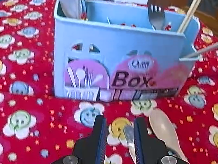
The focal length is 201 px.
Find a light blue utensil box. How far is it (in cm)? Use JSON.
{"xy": [123, 55], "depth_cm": 22.0}
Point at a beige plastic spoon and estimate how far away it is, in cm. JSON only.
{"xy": [164, 130], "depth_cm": 23.0}
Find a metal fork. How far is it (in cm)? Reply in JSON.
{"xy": [156, 16], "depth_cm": 26.5}
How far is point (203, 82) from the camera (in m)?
0.361
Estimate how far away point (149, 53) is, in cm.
22.5
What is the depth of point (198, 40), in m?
0.450
